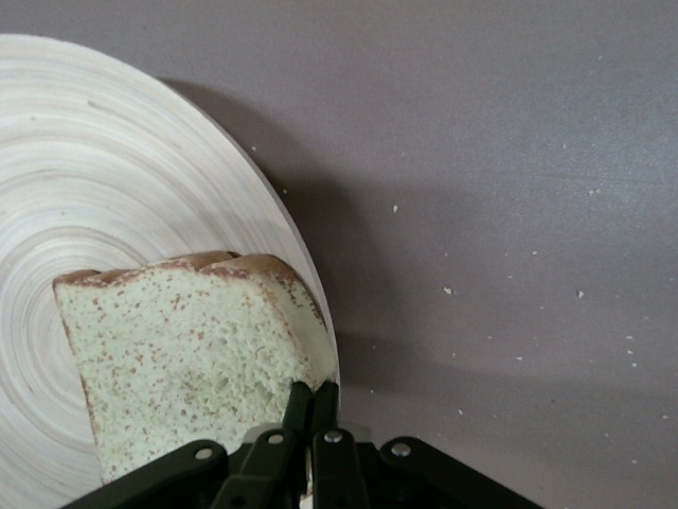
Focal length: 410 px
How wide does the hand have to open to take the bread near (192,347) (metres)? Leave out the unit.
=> 0.081
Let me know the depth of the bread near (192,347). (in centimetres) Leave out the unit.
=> 16.6
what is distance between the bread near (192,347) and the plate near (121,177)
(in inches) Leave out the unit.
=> 3.4
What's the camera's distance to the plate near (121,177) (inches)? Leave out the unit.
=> 7.3
